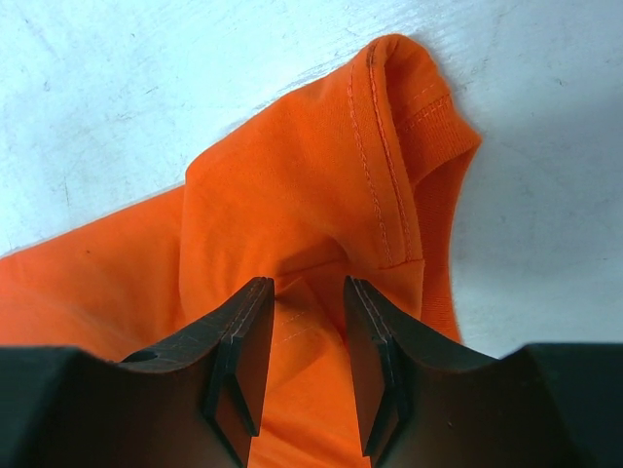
Tell me the distance from the viewpoint to point (563, 146). Use m. Reply in plain English. The distance from the camera to point (563, 146) is 0.127 metres.
Estimate the camera's range to point (472, 58). Use m. Reply in plain English. The distance from the camera to point (472, 58) is 0.127 metres.
Please report the distance between the lens and point (570, 25). Use m. Reply in plain English. The depth at point (570, 25) is 0.115 metres.
